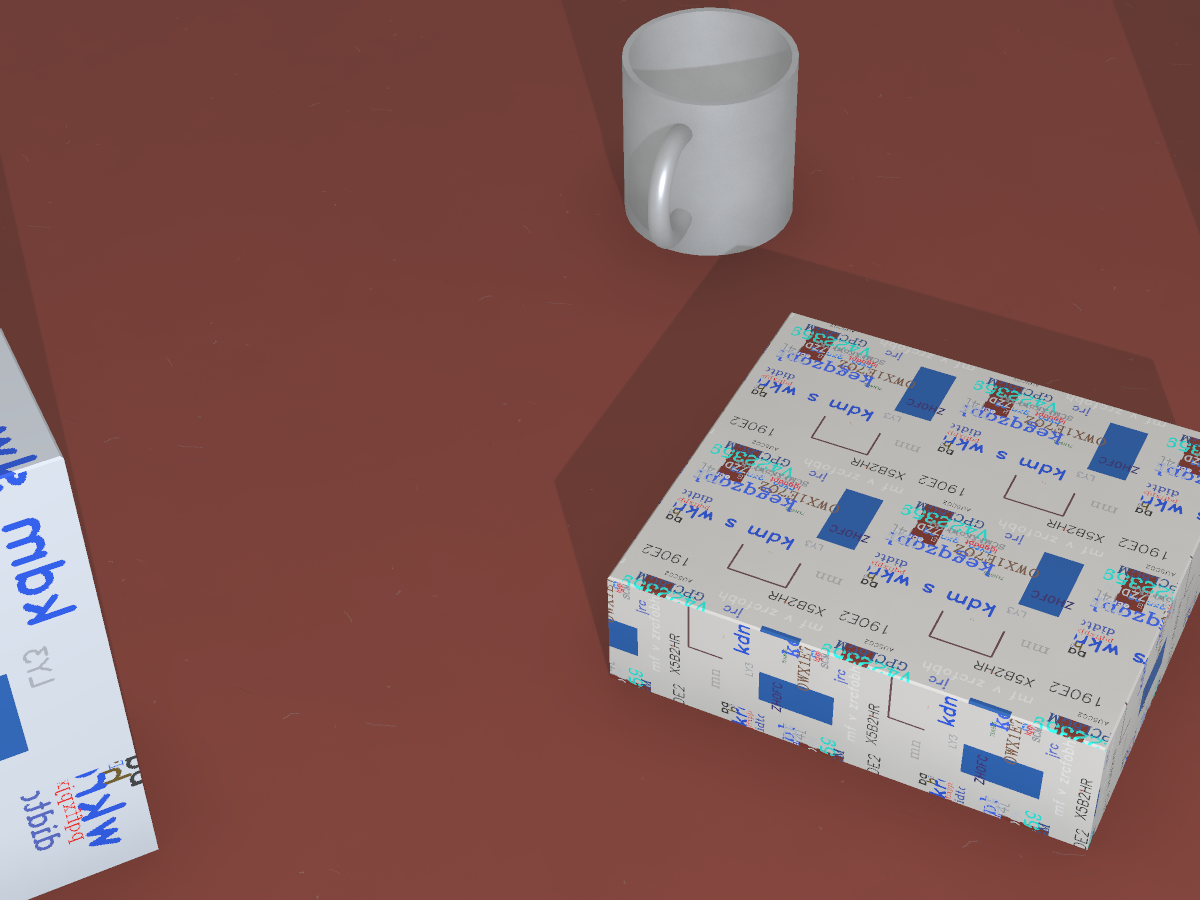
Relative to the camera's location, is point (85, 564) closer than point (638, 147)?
Yes

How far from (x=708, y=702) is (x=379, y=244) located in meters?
0.33

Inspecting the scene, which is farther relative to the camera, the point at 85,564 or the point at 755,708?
the point at 755,708

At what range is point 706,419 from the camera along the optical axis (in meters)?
1.01

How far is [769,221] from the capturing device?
1.09m

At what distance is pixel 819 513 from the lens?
88.2cm

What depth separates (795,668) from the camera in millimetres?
844

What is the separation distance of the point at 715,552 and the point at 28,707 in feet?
0.84

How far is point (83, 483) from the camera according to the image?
985 mm

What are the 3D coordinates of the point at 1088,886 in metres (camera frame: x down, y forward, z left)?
(0.153, 0.822, -0.171)

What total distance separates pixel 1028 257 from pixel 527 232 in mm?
234

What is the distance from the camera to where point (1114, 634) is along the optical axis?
834 mm

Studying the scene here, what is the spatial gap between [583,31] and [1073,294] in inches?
12.51

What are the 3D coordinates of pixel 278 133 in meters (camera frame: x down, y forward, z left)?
(-0.158, 1.170, 0.161)

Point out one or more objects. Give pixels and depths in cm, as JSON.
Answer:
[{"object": "box", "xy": [921, 574], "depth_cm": 85.8}]

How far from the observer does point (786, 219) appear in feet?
3.62

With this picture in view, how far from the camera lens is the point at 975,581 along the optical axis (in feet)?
2.80

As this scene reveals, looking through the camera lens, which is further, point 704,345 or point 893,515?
point 704,345
